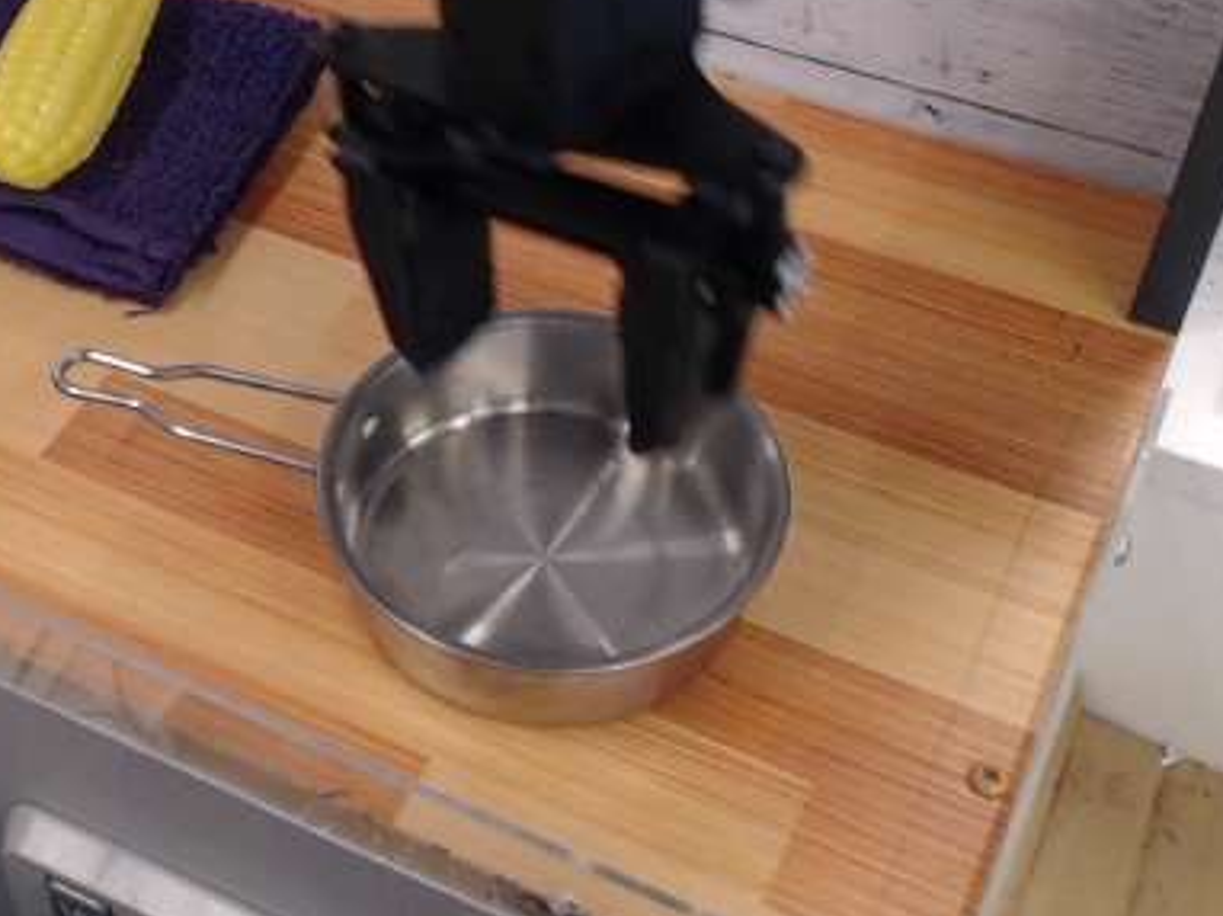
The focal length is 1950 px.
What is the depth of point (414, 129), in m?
0.38
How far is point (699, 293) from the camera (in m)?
0.33
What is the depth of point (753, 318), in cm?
36.1
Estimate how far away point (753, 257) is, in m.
0.33
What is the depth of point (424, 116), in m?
0.38
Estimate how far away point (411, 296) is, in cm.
38.6
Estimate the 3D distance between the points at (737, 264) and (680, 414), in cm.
3.4
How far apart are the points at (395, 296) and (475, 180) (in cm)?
3.3
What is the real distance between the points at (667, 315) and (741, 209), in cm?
2.2
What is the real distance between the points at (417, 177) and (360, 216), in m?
0.01
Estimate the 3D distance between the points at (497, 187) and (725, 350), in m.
0.05
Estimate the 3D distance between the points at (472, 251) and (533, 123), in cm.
6.4
